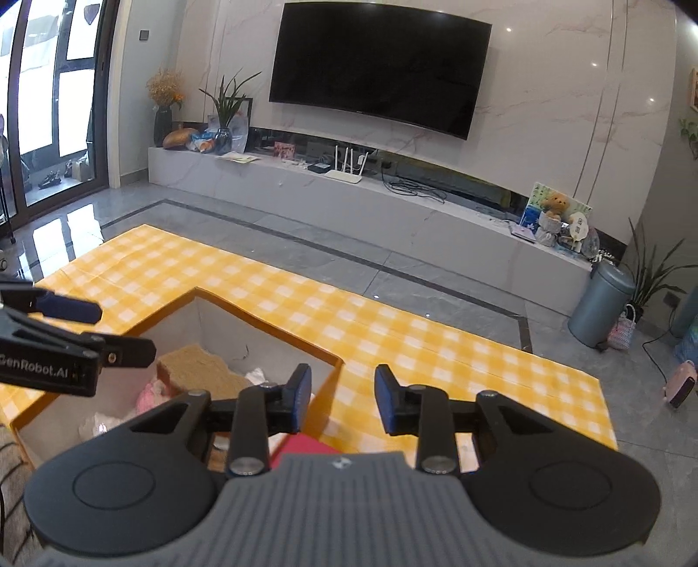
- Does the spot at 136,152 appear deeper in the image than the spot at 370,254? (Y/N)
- Y
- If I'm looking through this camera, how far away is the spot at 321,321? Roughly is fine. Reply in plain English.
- It's 2 feet away.
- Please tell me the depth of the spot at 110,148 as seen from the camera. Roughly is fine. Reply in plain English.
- It's 6 feet away.
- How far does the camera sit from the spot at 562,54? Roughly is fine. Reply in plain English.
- About 4 feet from the camera.
